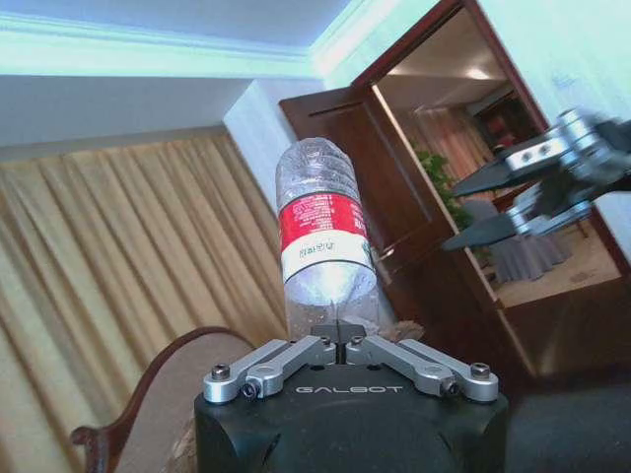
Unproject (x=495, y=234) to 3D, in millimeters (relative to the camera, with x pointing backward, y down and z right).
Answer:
(-337, -7, 155)

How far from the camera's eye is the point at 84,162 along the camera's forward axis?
2.371 meters

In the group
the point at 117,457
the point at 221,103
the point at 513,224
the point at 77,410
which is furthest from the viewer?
the point at 221,103

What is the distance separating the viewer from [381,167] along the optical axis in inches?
100.50

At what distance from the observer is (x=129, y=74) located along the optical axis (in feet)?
5.893

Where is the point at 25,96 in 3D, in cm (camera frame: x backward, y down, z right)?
(-159.5, -60.7, -121.1)

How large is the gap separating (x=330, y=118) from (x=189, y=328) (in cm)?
157.5

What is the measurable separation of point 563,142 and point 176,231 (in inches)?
102.35

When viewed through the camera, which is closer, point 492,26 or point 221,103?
point 492,26

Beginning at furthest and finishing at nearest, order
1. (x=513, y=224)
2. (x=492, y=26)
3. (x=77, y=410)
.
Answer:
(x=492, y=26), (x=77, y=410), (x=513, y=224)

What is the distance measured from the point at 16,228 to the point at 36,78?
0.870m

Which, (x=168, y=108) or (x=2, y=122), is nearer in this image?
(x=2, y=122)

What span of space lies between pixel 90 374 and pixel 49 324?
1.046 ft

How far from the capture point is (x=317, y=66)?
291.7 cm

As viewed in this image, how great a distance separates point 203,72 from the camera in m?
2.112

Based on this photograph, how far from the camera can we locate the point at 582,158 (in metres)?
0.223

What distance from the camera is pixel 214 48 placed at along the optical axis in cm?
223.9

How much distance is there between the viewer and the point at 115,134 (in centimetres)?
223.5

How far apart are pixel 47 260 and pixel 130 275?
421 mm

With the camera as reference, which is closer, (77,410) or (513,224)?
(513,224)

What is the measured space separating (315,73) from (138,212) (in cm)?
160.4

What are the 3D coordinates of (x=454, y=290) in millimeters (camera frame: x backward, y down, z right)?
(-2534, 315, 895)

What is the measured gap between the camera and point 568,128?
223 mm
